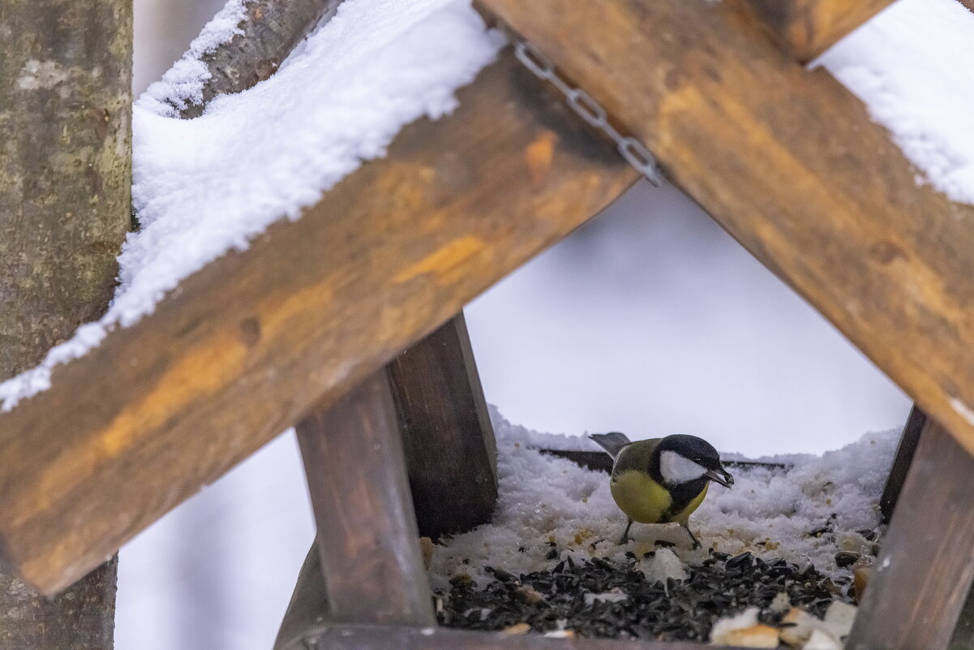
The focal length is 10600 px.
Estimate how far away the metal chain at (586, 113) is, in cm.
473.4
